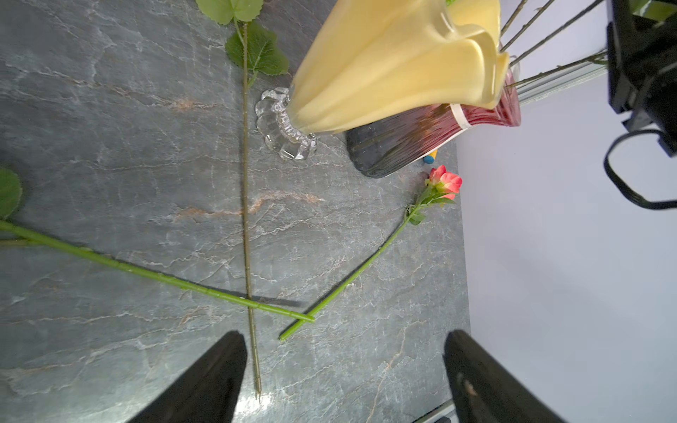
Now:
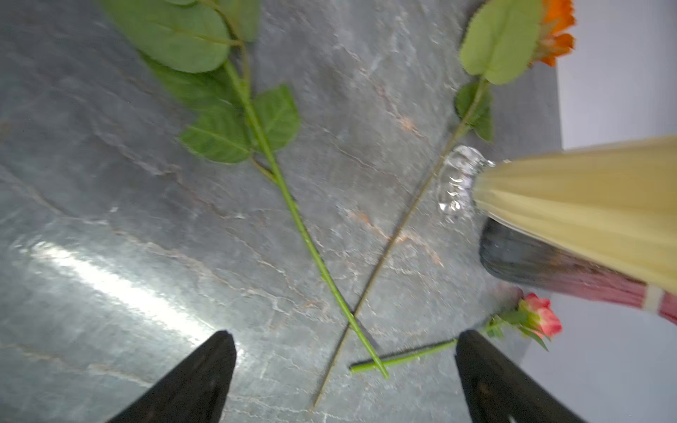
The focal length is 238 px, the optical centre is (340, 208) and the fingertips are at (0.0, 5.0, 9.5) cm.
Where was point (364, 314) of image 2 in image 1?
[262, 288]
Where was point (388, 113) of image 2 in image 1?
[151, 106]
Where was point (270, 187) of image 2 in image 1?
[37, 251]
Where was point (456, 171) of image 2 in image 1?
[275, 114]
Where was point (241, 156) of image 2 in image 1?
out of view
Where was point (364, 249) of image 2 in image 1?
[218, 237]
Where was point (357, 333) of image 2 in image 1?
[263, 308]
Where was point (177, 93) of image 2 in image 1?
out of view
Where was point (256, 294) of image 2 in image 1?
[106, 351]
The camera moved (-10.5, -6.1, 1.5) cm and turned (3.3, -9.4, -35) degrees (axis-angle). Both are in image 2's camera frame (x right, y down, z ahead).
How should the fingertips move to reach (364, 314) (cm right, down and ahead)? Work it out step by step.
Match in image 1: (262, 288)
Lens distortion: small
Corrected for the turn = (262, 288) rotated by (-3.3, 9.4, 35) degrees = (266, 252)
Disparity in x = 266 - 364 = -98 px
Pixels from centre = 266 - 340 = -74 px
Depth = (focal length * move right - pixels from centre * move ahead) / disparity = (238 * (-10.5) - (-74) * 1.5) / (-98) = (-2499 - (-111)) / (-98) = -2388 / (-98) = 24.4 cm
Right of the camera ≈ 2.4 cm
Down from the camera ≈ 10.2 cm
From the fingertips = (right, down, depth) - fingertips = (2.4, 10.2, 24.4) - (0.0, 5.0, 9.5) = (2.4, 5.2, 14.9) cm
Between the fingers? no
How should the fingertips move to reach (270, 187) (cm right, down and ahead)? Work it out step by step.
Match in image 1: (37, 251)
Lens distortion: small
Corrected for the turn = (37, 251) rotated by (-3.3, 9.4, 35) degrees = (143, 115)
Disparity in x = 143 - 270 = -127 px
Pixels from centre = 143 - 340 = -197 px
Depth = (focal length * move right - pixels from centre * move ahead) / disparity = (238 * (-10.5) - (-197) * 1.5) / (-127) = (-2499 - (-295.5)) / (-127) = -2203.5 / (-127) = 17.4 cm
Right of the camera ≈ -5.2 cm
Down from the camera ≈ -1.4 cm
From the fingertips = (right, down, depth) - fingertips = (-5.2, -1.4, 17.4) - (0.0, 5.0, 9.5) = (-5.2, -6.4, 7.9) cm
Between the fingers? no
